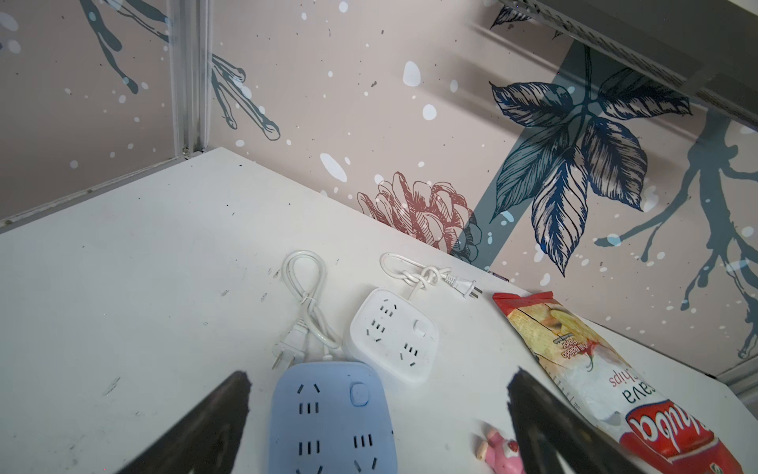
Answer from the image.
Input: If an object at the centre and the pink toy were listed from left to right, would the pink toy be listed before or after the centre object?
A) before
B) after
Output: B)
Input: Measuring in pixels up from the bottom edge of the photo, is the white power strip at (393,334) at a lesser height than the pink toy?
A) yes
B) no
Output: B)
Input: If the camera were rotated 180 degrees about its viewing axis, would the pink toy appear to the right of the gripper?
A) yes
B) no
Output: B)
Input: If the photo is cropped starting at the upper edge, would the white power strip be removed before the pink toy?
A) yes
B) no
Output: A)
